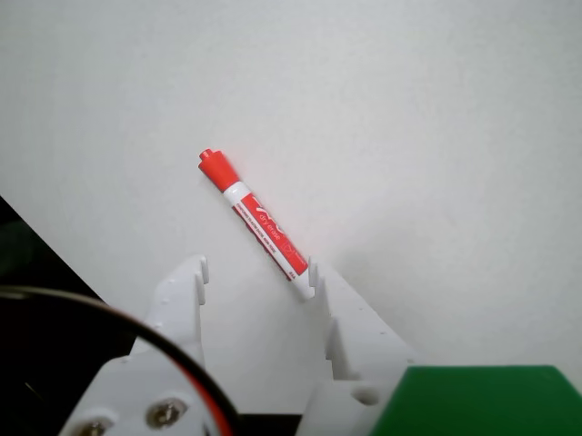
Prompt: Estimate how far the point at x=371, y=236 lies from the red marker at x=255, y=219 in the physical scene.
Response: Approx. 78 millimetres

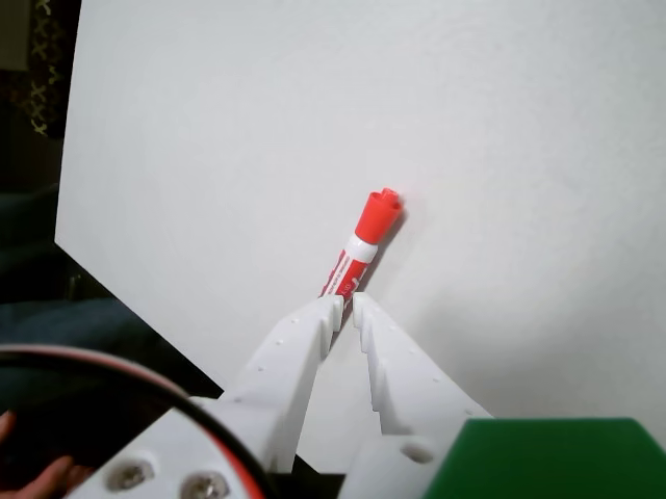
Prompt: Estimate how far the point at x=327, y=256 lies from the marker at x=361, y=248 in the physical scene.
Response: Approx. 39 millimetres

